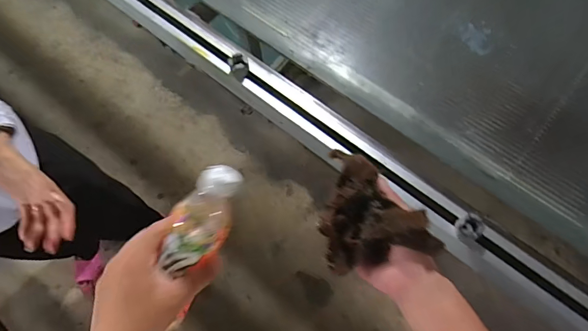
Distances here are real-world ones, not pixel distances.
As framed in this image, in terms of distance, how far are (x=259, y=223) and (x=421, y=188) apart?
0.970 metres

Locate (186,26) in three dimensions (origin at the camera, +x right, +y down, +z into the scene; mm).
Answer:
(-232, -301, 873)

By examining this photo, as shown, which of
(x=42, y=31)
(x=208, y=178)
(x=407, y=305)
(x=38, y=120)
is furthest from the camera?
(x=42, y=31)

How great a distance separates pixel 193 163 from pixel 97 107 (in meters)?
0.534

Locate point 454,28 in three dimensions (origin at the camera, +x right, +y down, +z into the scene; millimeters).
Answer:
(339, -290, 853)

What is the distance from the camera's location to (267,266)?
155.6 centimetres

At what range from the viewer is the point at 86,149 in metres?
1.718

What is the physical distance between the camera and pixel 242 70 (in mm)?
800

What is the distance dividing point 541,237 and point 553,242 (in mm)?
19

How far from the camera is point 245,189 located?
161.1cm

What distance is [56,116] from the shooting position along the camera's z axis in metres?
1.787

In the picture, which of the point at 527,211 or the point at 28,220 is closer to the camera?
the point at 28,220

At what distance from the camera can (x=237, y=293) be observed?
5.070 feet

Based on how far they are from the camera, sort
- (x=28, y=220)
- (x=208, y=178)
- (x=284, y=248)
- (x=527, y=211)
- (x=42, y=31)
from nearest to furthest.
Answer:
(x=208, y=178) < (x=28, y=220) < (x=527, y=211) < (x=284, y=248) < (x=42, y=31)

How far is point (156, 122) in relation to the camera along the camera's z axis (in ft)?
5.694

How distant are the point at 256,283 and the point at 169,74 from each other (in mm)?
982

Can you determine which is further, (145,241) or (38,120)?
(38,120)

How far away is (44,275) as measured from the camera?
164.6 cm

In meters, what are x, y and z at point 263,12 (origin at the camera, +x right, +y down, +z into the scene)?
(-0.069, -0.340, 0.898)

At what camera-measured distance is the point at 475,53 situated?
0.844 m

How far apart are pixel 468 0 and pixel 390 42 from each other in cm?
18.2

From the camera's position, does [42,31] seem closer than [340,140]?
No

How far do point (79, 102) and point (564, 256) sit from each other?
6.123 feet
